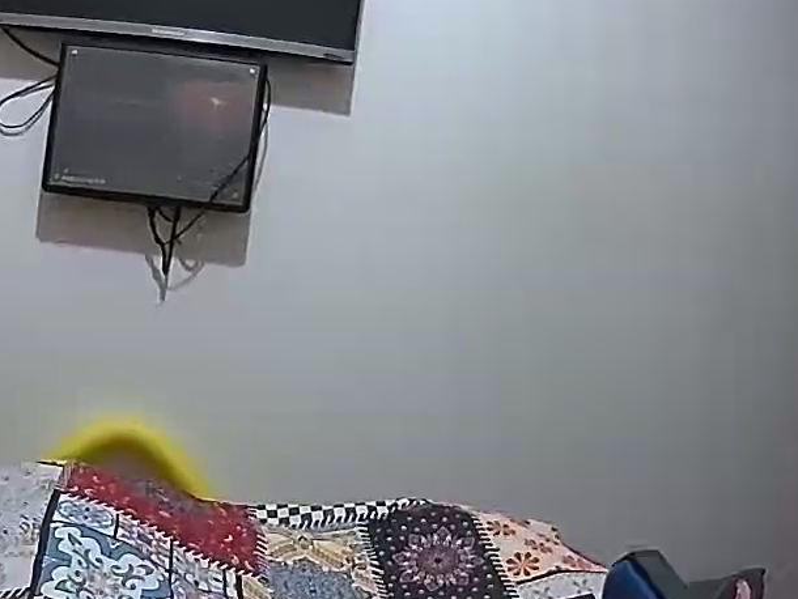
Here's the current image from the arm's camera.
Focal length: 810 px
> To sit in the horizontal centre of the image, should the smaller screen at x=153, y=127 move right or left?
right
> is the smaller screen at x=153, y=127 more than 190mm across
Answer yes or no.
yes
